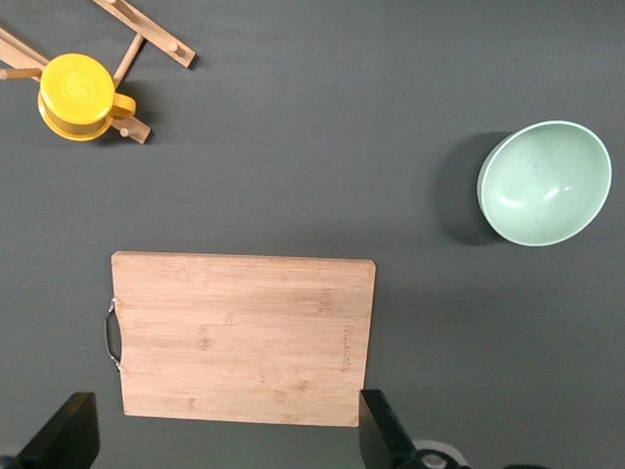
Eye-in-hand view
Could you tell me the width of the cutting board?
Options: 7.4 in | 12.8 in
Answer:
12.8 in
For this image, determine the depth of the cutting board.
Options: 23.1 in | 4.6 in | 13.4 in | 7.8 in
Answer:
23.1 in
